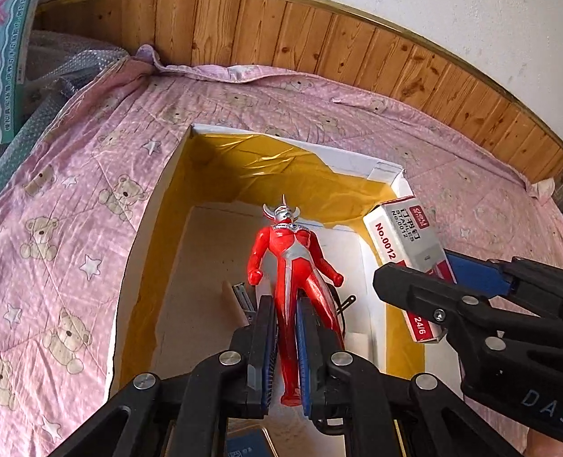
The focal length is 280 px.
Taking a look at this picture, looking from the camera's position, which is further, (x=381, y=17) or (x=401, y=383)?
(x=381, y=17)

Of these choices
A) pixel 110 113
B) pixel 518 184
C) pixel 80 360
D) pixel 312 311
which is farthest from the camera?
pixel 518 184

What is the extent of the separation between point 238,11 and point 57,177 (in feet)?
1.492

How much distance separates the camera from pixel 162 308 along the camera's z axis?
249mm

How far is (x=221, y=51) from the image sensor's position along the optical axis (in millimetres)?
503

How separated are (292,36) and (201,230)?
0.444 metres

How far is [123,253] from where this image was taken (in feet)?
0.903

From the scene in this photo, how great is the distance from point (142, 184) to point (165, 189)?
0.493 ft

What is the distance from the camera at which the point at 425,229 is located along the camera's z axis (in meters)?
0.132

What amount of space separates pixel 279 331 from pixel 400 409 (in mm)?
64

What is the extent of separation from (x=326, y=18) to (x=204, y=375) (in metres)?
0.598

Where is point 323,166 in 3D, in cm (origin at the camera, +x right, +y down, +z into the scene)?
(4.3, -6.4, 27.8)

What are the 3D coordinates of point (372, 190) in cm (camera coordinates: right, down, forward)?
(10.3, -4.3, 30.0)

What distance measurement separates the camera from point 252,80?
51.1 centimetres

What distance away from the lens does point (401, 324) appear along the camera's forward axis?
23.5 cm

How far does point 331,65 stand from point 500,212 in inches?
20.43

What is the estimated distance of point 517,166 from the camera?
62.8 cm

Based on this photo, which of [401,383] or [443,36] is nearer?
[401,383]

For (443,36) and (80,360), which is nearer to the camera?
(80,360)

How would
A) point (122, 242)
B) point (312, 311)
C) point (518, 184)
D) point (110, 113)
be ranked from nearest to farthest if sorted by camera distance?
point (312, 311)
point (122, 242)
point (110, 113)
point (518, 184)

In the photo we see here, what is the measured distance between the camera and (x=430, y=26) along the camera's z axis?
40.5 cm

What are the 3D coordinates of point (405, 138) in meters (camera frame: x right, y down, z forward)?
(0.280, -0.205, 0.562)

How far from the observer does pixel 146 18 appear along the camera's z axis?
42.1 cm
